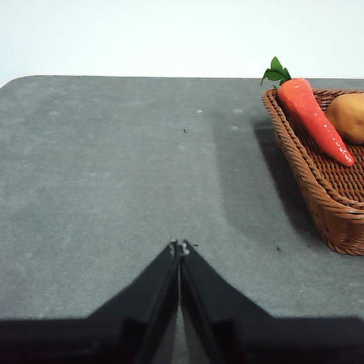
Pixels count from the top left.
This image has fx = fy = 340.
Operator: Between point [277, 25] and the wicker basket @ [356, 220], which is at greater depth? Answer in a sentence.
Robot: I think point [277, 25].
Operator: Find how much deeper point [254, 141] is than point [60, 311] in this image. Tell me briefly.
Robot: Roughly 234 mm farther from the camera.
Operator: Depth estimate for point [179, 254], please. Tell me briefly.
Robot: 117 mm from the camera.
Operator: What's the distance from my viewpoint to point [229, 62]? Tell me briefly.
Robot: Approximately 710 mm.
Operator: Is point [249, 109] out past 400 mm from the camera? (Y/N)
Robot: Y
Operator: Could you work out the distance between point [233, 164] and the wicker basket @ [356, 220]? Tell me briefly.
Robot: About 191 mm.
